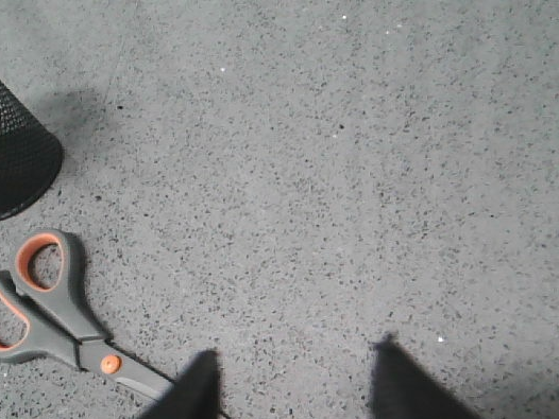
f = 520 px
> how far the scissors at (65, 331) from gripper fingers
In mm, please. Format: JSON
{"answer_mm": 219}
